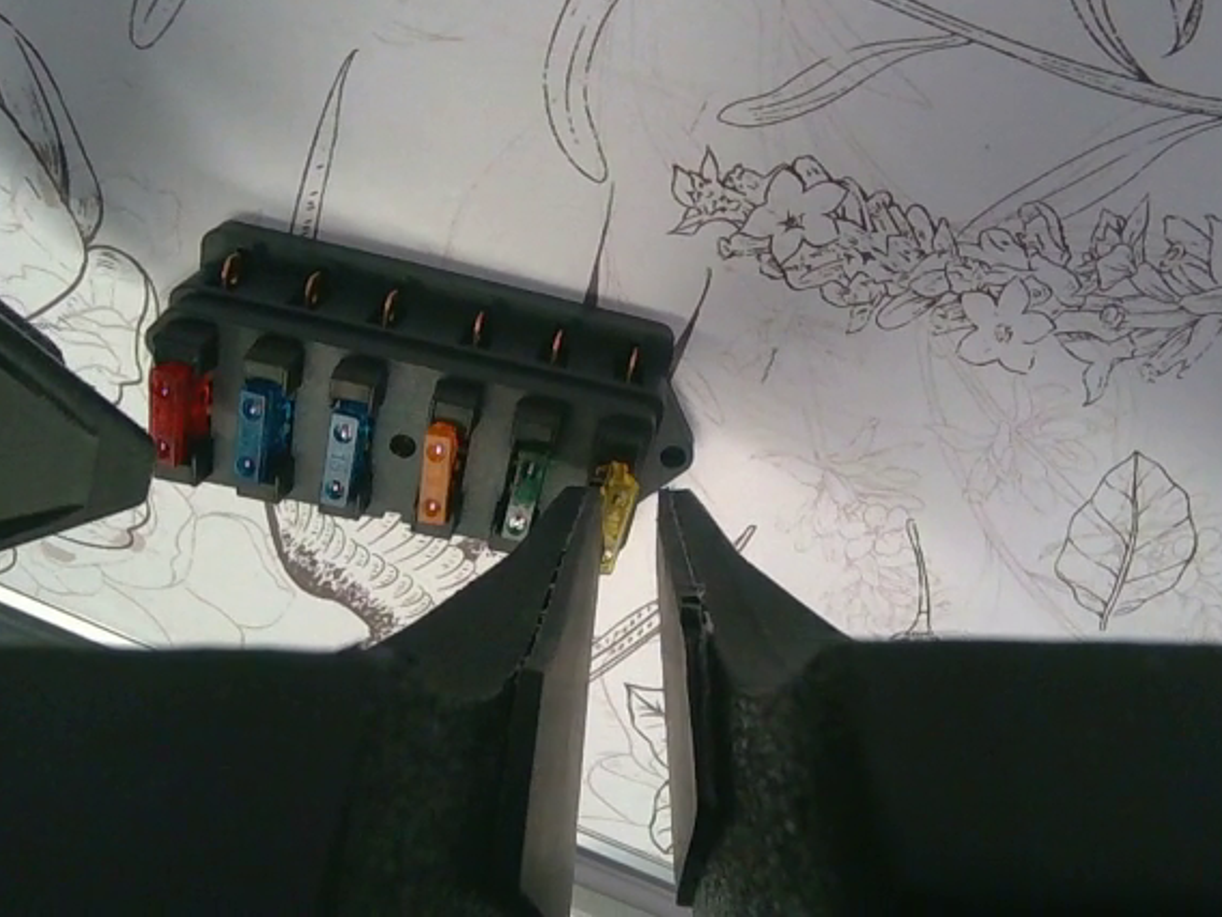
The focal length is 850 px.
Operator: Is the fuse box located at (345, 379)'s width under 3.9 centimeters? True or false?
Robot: False
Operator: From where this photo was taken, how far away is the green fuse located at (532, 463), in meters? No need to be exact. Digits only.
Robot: 0.16
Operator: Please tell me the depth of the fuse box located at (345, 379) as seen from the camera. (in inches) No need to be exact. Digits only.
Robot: 6
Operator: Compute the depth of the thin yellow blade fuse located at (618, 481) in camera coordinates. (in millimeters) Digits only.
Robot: 159
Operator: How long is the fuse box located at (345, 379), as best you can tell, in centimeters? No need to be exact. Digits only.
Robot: 11
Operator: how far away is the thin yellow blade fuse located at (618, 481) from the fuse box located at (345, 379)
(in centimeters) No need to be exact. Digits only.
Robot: 5
